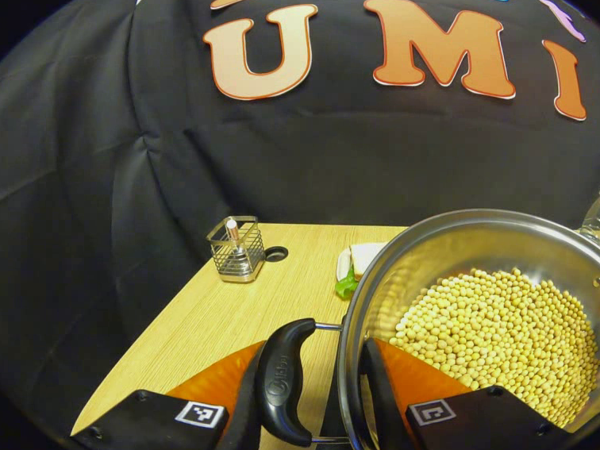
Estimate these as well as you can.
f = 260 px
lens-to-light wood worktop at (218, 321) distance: 34 cm
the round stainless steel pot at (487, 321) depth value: 15 cm
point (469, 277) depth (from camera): 19 cm
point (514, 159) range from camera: 43 cm
